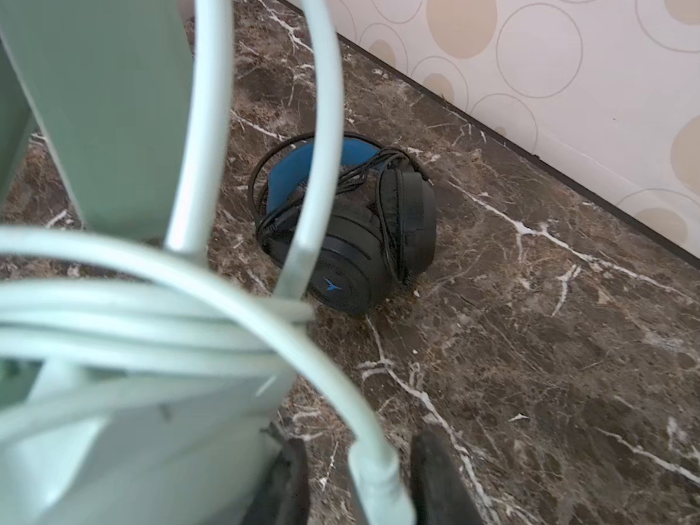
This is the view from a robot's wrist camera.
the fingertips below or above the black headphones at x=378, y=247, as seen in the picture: below
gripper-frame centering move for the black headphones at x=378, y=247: right by 0.019 metres, down by 0.073 metres
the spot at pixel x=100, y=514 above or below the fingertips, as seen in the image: below
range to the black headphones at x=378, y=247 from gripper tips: 0.238 metres
